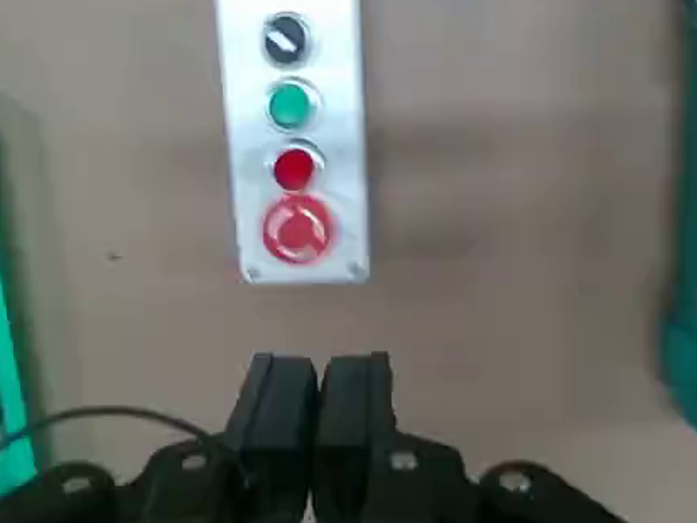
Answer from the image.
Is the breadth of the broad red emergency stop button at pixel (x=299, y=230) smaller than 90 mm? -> yes
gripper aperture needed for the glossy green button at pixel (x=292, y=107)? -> approximately 23 mm
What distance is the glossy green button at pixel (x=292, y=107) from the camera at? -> approximately 337 mm
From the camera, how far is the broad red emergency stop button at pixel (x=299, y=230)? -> approximately 345 mm
